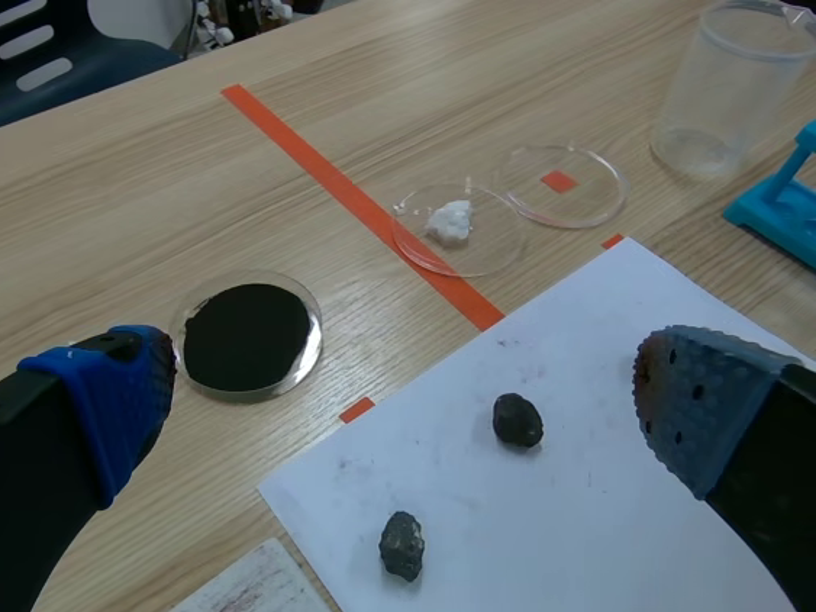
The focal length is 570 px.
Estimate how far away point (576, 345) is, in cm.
33.7
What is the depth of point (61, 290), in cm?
36.3
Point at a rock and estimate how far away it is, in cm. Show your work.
Position in the image: (402, 544)
Endpoints: (397, 574), (406, 513)
Size in the image = √((406 - 397)² + (574 - 513)²) = 62 px
Physical size ≈ 2.7 cm
Distance from the camera = focal length · physical size / size in the image = 570 · 2.7 / 62 = 24.8 cm
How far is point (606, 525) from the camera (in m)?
0.275
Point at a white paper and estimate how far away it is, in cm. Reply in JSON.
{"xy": [579, 576], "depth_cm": 26.1}
